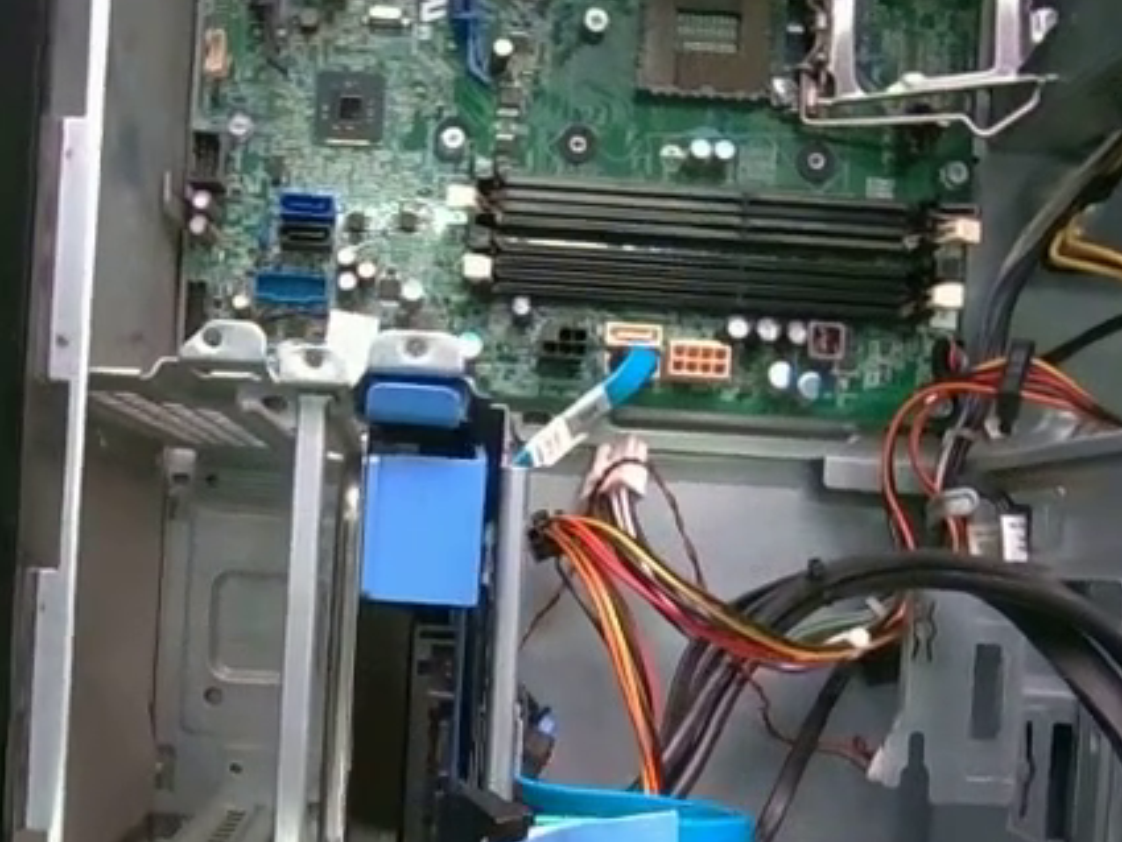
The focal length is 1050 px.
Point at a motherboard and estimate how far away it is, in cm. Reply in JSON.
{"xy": [518, 135], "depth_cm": 33.3}
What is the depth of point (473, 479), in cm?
19.0
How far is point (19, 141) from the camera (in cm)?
17.2
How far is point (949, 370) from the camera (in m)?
0.325
